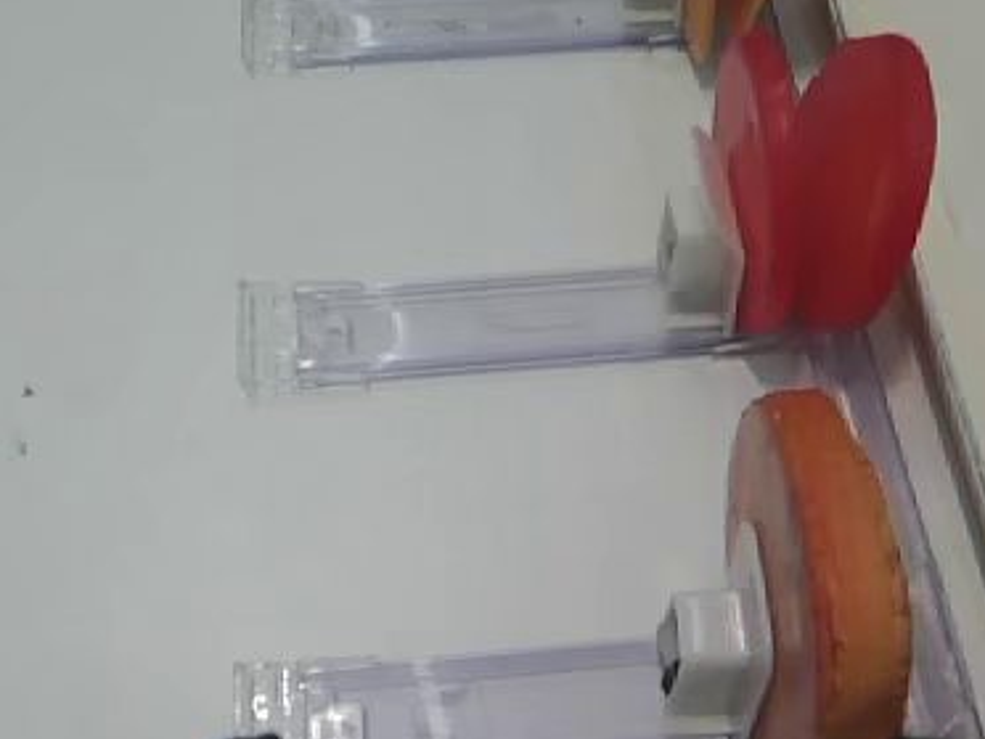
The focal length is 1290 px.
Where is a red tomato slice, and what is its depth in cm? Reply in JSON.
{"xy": [758, 83], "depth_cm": 34.0}
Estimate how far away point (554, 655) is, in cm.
34.0
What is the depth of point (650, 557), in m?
0.36
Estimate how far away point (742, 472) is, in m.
0.30
